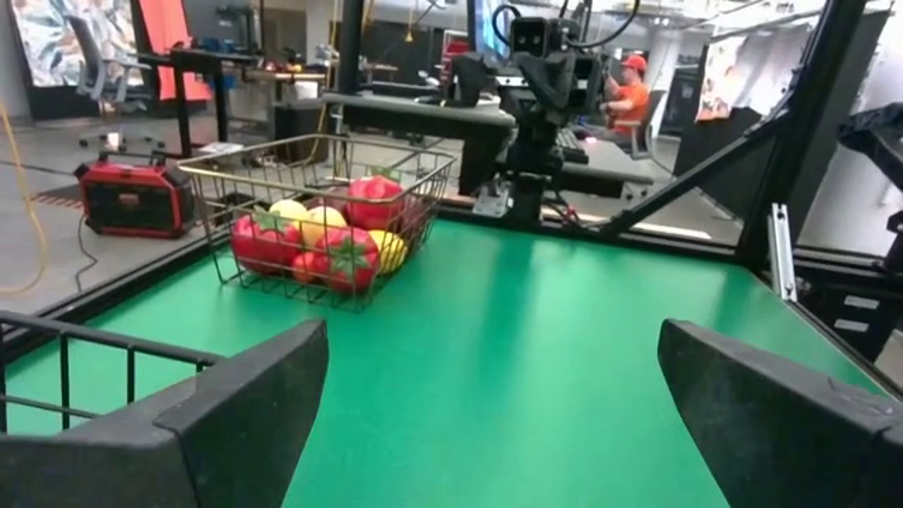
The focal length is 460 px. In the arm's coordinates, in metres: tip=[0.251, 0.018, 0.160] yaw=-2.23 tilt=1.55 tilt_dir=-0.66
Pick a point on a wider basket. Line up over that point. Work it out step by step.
Wider basket: pixel (318, 253)
Going straight down, the gripper lands: below the image
Gap right in the image ≈ -0.138 m
Gap up in the image ≈ 0.345 m
Image right, in the arm's axes = (cos(yaw), sin(yaw)) = (cos(-2.23), sin(-2.23)) = (-0.612, -0.790)
Image up, in the arm's axes = (-sin(yaw), cos(yaw)) = (0.790, -0.612)
Move = gap right × image right + gap up × image up = -0.138 × (-0.612, -0.790) + 0.345 × (0.790, -0.612) = (0.357, -0.102) m
Target = tip + move = (0.251, 0.018) + (0.357, -0.102) = (0.608, -0.084) m
Length of the move = √(0.357² + (-0.102)²) = 0.371 m
Lined up before the move (within 0.02 m)? 0.371 ≥ 0.02, so no
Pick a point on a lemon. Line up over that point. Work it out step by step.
Lemon: pixel (390, 244)
Going straight down, the gripper lands: below the image
Gap right in the image ≈ -0.071 m
Gap up in the image ≈ 0.398 m
Image right, in the arm's axes = (cos(yaw), sin(yaw)) = (cos(-2.23), sin(-2.23)) = (-0.612, -0.790)
Image up, in the arm's axes = (-sin(yaw), cos(yaw)) = (0.790, -0.612)
Move = gap right × image right + gap up × image up = -0.071 × (-0.612, -0.790) + 0.398 × (0.790, -0.612) = (0.358, -0.187) m
Target = tip + move = (0.251, 0.018) + (0.358, -0.187) = (0.609, -0.169) m
Length of the move = √(0.358² + (-0.187)²) = 0.404 m
Lined up before the move (within 0.02 m)? 0.404 ≥ 0.02, so no
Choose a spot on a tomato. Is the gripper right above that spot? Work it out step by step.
Tomato: pixel (346, 246)
Going straight down, the gripper lands: below the image
Gap right in the image ≈ -0.108 m
Gap up in the image ≈ 0.337 m
Image right, in the arm's axes = (cos(yaw), sin(yaw)) = (cos(-2.23), sin(-2.23)) = (-0.612, -0.790)
Image up, in the arm's axes = (-sin(yaw), cos(yaw)) = (0.790, -0.612)
Move = gap right × image right + gap up × image up = -0.108 × (-0.612, -0.790) + 0.337 × (0.790, -0.612) = (0.332, -0.121) m
Target = tip + move = (0.251, 0.018) + (0.332, -0.121) = (0.583, -0.103) m
Length of the move = √(0.332² + (-0.121)²) = 0.353 m
Lined up (within 0.02 m)? 0.353 ≥ 0.02, so no
